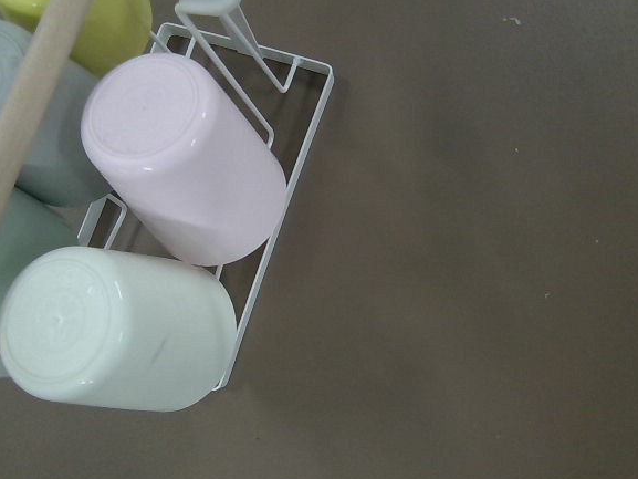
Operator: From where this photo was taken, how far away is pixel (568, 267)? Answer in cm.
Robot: 32.1 centimetres.
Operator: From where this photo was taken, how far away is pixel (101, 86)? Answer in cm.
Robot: 20.4 centimetres.
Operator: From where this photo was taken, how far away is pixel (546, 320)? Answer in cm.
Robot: 31.7 centimetres.
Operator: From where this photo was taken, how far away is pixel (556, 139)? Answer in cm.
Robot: 33.5 centimetres.
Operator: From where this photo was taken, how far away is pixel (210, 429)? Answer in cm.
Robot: 32.9 centimetres.
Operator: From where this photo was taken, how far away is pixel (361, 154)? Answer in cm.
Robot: 34.9 centimetres.
